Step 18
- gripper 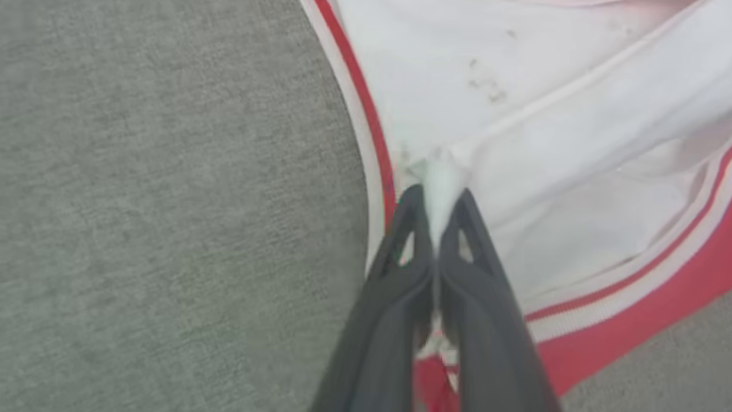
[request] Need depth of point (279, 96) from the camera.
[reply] 15.8 cm
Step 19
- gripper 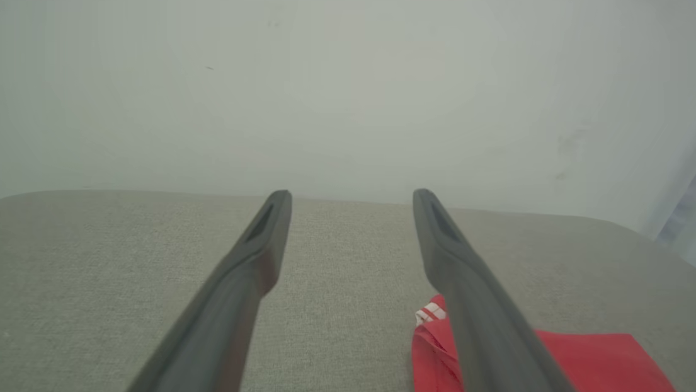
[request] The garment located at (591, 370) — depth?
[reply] 23.2 cm
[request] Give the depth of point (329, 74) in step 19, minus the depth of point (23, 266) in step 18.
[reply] 43.0 cm
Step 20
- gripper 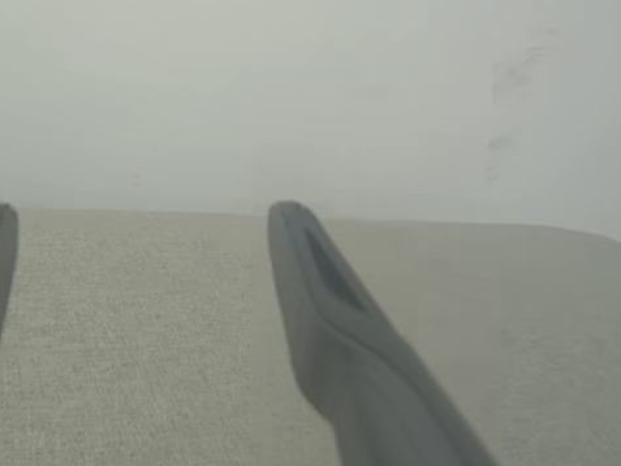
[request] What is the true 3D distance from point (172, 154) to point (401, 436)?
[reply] 63.5 cm
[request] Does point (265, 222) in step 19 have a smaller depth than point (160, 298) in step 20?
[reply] Yes
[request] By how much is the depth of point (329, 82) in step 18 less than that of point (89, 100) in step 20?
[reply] 44.0 cm
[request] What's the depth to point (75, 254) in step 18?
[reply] 15.4 cm
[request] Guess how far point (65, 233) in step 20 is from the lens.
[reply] 41.7 cm
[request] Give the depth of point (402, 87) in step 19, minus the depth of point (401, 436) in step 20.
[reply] 54.6 cm
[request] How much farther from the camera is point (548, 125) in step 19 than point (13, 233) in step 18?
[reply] 55.1 cm
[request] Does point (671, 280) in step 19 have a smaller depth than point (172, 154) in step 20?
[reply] Yes
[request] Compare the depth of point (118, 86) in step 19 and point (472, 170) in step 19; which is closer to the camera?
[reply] Point (118, 86) in step 19
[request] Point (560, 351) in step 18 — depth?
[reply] 15.6 cm
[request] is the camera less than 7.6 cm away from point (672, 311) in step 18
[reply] No
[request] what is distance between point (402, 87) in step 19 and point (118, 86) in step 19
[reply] 52.4 cm
